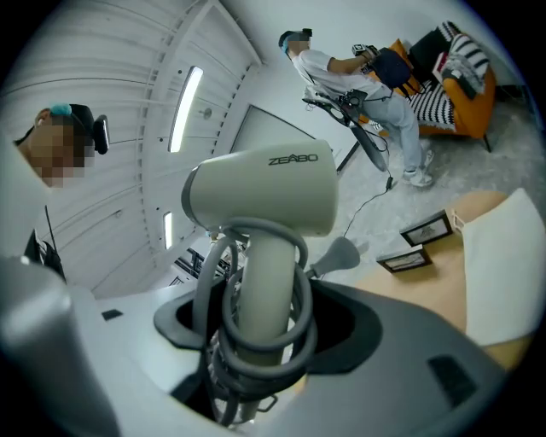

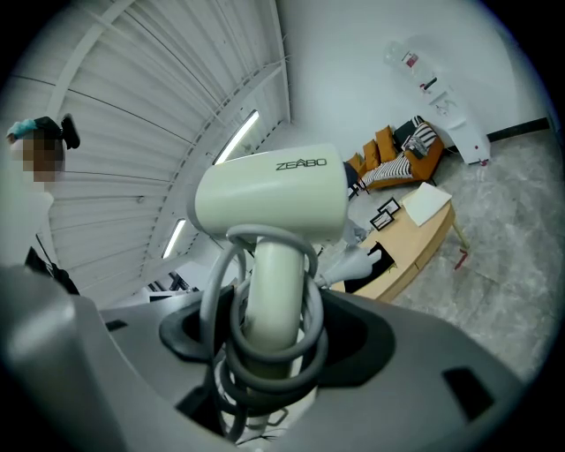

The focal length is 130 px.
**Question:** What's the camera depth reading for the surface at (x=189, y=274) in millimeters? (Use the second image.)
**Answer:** Roughly 4273 mm from the viewpoint.

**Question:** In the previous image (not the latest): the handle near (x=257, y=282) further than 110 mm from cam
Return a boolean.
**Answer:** False

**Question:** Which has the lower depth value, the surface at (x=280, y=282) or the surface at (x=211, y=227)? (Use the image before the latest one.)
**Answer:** Going with the surface at (x=280, y=282).

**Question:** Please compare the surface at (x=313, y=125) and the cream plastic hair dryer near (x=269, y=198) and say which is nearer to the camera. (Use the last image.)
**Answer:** I'd say the cream plastic hair dryer near (x=269, y=198).

